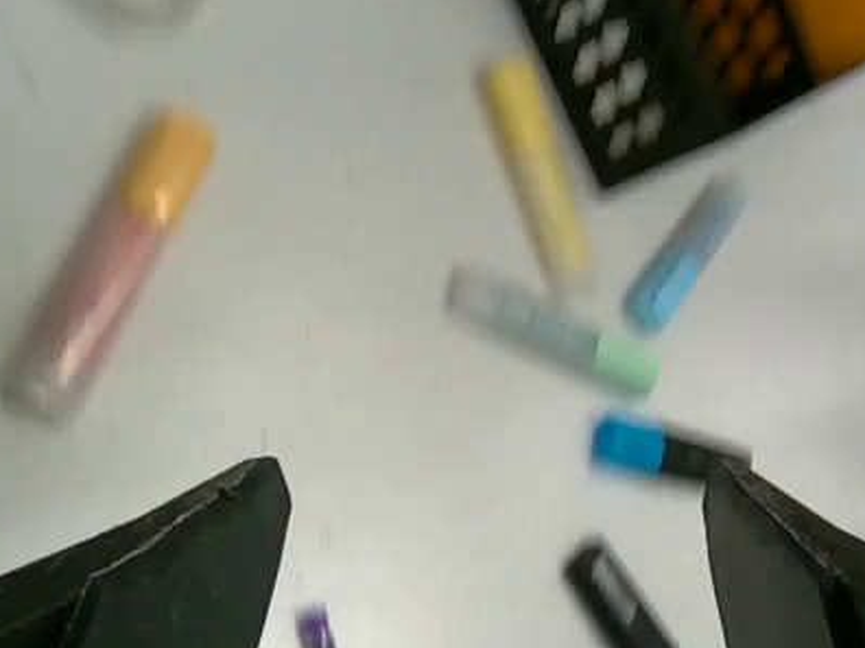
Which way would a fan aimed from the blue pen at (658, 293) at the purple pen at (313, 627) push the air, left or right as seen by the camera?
Left
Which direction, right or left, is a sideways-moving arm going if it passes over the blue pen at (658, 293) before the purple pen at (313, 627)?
Left
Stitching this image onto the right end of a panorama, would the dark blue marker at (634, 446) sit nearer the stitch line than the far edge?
No
